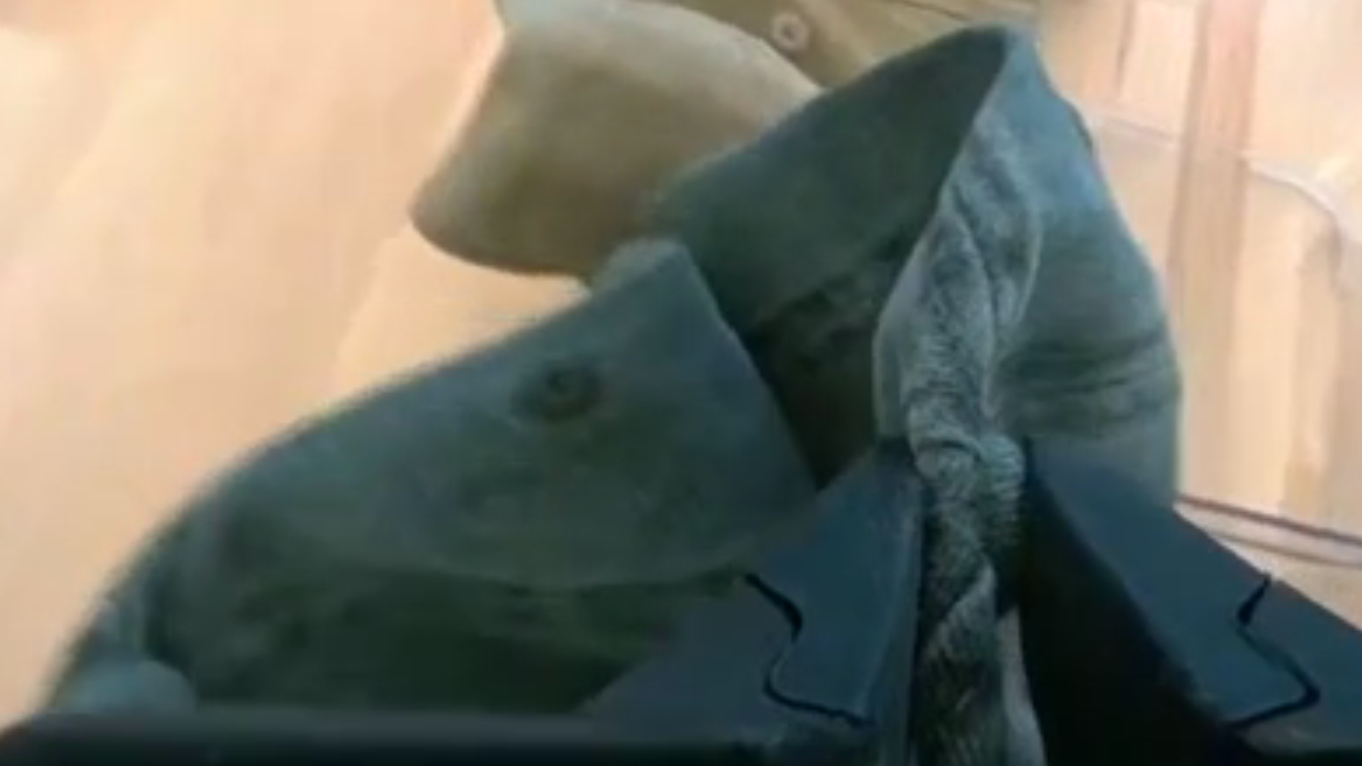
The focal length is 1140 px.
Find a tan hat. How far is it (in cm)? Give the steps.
Position in the image: (631, 89)
Opposite edges: (493, 264), (639, 1)
Span in pixels = √((639 - 493)² + (264 - 1)²) = 301 px
Physical span ≈ 5.4 cm
Distance = focal length × physical span / span in pixels = 1140 × 5.4 / 301 = 20.5 cm
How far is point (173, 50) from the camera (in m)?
0.344
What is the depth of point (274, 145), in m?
0.338
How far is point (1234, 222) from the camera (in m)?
0.389
